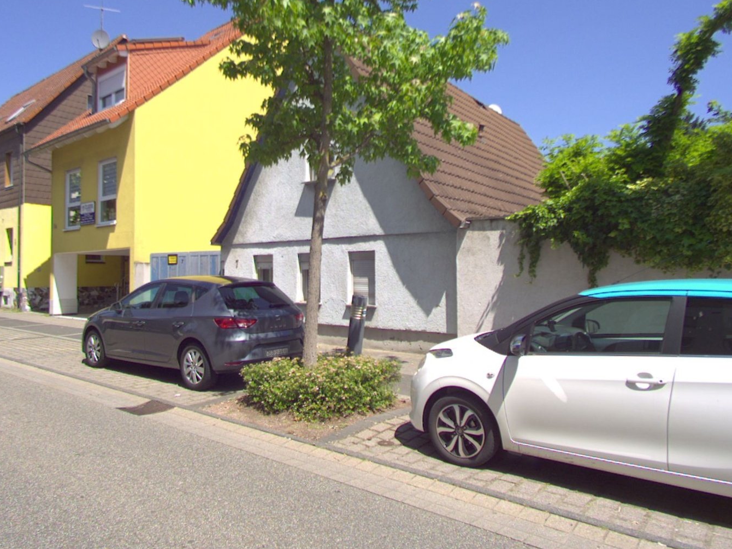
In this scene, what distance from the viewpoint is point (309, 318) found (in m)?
6.20

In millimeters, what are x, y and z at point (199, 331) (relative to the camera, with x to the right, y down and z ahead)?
(-2091, 703, 6689)

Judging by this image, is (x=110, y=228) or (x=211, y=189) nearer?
(x=110, y=228)

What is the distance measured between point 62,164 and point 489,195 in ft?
47.0

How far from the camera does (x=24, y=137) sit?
64.0 feet

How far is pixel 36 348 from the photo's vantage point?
1024 centimetres

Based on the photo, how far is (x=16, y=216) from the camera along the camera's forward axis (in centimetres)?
1983

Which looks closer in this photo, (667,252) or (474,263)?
(667,252)

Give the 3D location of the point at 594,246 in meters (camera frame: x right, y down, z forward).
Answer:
(3.15, -0.40, 7.99)

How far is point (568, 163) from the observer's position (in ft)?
32.9

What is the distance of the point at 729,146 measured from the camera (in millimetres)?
6900

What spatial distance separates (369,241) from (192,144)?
8673 mm

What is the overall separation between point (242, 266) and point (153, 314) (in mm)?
5239

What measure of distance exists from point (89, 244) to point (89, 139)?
3246 millimetres

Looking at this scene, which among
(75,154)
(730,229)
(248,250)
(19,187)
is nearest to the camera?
(730,229)

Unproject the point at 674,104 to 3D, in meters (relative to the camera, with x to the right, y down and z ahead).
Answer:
(4.12, -2.23, 7.75)

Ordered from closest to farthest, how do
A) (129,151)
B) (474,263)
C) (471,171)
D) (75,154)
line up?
(474,263), (471,171), (129,151), (75,154)

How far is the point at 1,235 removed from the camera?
20.8 metres

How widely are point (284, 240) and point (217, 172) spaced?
6645 millimetres

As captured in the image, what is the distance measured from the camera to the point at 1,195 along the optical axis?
815 inches

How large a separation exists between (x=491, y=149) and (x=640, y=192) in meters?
7.06

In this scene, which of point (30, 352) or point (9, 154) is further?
point (9, 154)

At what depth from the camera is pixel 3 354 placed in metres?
9.51
